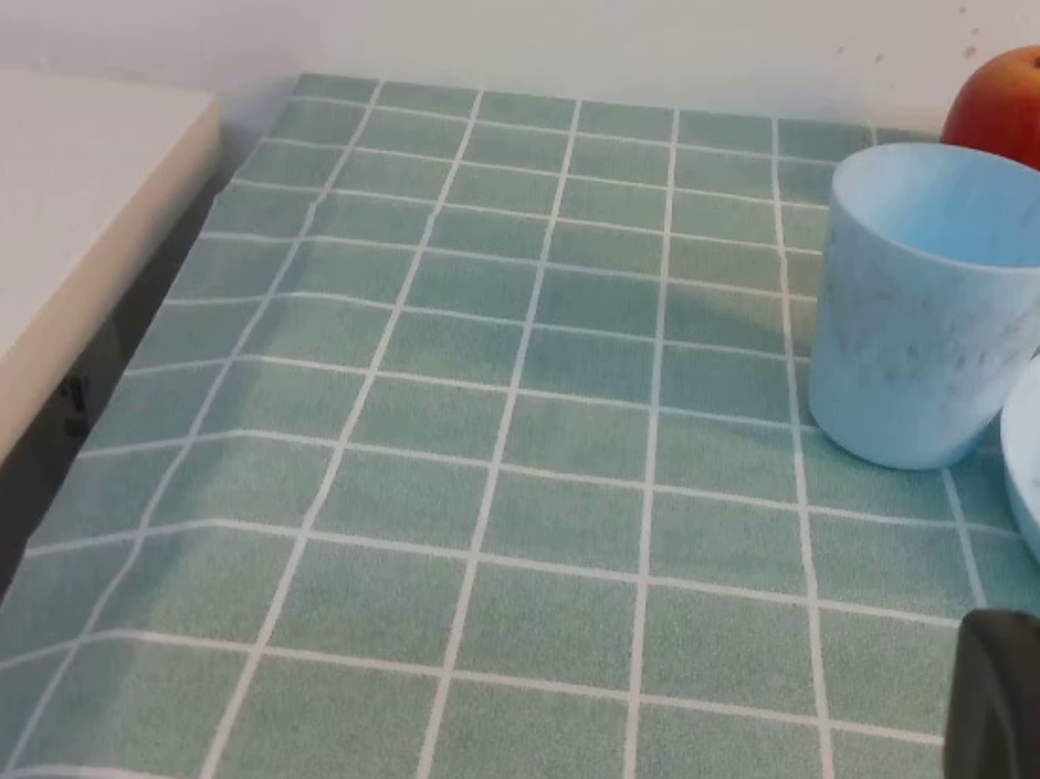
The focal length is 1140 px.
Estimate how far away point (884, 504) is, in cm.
36.7
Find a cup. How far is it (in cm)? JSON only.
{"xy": [899, 357], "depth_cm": 34.8}
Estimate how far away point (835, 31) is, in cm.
58.2
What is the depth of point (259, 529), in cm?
33.7
